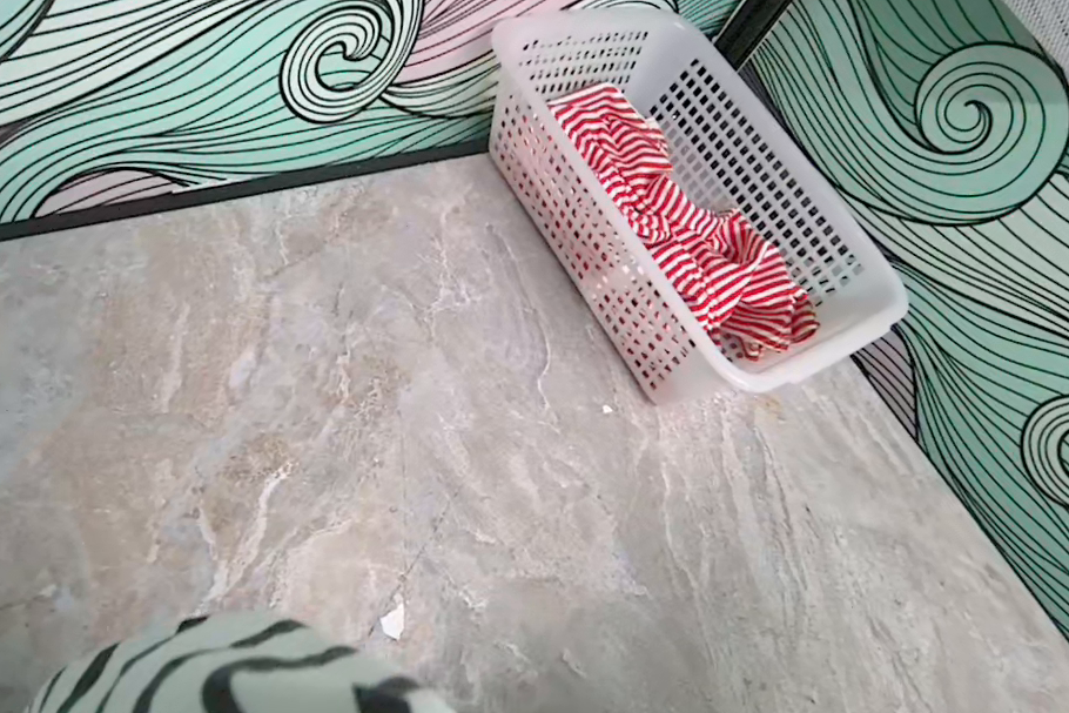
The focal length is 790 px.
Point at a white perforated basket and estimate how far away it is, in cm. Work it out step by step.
Pixel: (846, 253)
Edge pixels: (558, 11), (800, 380)
Apparent size = √((800 − 558)² + (380 − 11)²) = 441 px
Real size ≈ 33.9 cm
Distance = focal length × real size / apparent size = 790 × 33.9 / 441 = 60.7 cm
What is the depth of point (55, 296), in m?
0.489
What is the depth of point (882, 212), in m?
0.760
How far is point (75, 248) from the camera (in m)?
0.510
